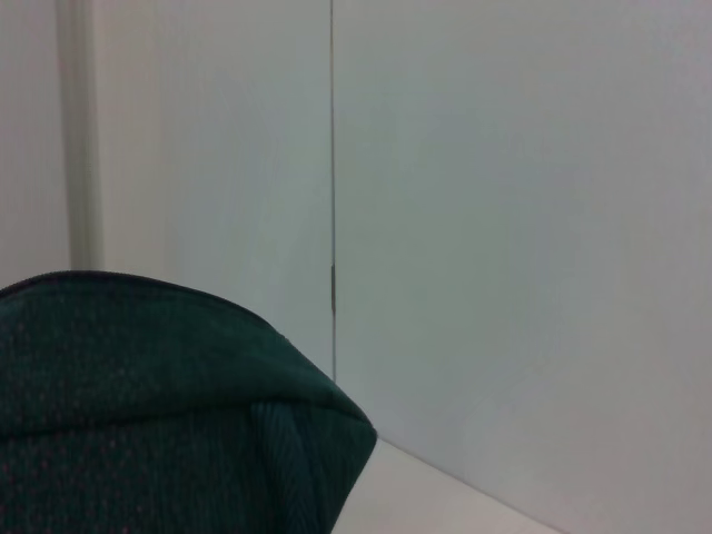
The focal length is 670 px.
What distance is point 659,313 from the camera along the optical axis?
0.36 metres

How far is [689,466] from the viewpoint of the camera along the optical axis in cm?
36.2

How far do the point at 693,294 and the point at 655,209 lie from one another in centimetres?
4.7

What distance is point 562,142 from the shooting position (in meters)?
0.39

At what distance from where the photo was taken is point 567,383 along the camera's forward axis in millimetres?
410

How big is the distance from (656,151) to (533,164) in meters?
0.07

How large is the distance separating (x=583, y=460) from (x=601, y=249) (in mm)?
130

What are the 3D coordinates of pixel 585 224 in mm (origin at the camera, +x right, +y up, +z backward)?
(127, 26, -386)

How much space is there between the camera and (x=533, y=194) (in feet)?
1.34

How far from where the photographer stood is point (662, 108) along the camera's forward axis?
0.35 metres

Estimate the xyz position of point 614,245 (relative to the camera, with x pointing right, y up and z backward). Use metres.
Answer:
(0.139, 0.013, -0.375)

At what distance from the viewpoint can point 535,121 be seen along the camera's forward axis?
0.40 m

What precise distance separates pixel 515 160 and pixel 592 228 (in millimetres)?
65

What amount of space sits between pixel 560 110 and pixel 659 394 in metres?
0.17

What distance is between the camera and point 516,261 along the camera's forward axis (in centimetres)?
42.4

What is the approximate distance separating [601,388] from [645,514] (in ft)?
0.24

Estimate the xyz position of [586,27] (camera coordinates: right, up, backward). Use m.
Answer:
(0.121, 0.131, -0.368)

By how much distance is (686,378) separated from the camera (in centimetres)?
35.6
